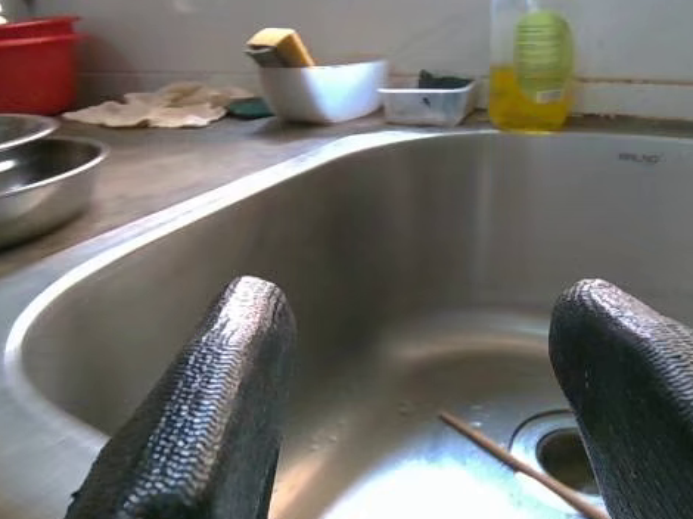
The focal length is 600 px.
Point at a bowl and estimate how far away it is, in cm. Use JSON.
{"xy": [339, 92], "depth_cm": 53.5}
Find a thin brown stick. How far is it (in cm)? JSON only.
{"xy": [457, 423], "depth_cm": 46.0}
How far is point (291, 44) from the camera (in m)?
0.522
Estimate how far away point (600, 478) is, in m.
0.087
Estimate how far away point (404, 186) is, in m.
0.489
